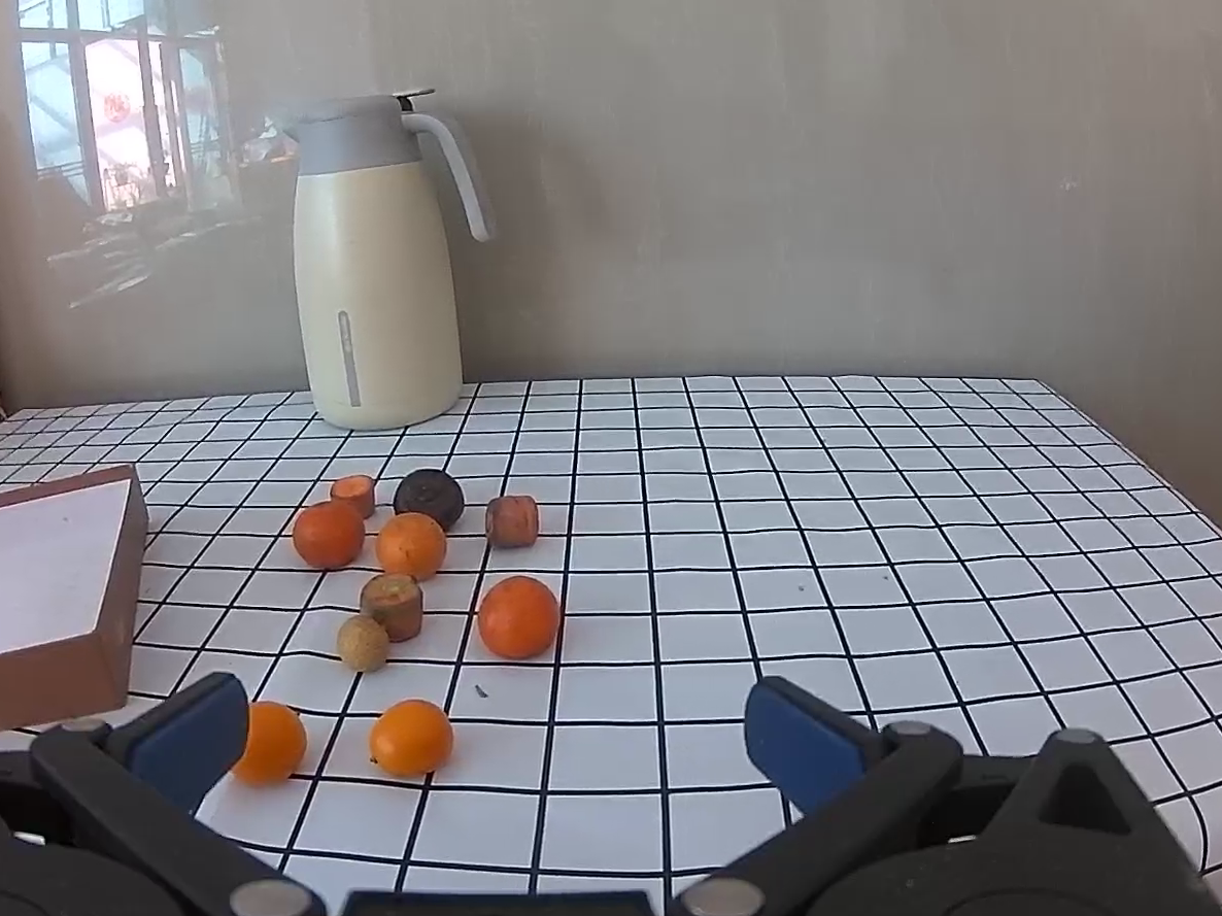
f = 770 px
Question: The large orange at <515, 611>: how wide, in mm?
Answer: About 37 millimeters, judging by the image.

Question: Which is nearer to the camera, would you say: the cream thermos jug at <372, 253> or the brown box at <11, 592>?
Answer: The brown box, by the look of it.

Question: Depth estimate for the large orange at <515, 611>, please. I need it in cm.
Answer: 34.8 centimeters from the camera.

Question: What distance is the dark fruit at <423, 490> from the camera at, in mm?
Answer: Its depth is about 465 millimeters.

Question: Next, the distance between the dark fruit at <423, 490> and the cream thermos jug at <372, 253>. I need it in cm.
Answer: approx 21.4 centimeters

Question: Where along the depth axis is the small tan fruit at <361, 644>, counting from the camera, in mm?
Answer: Estimated at 348 millimeters.

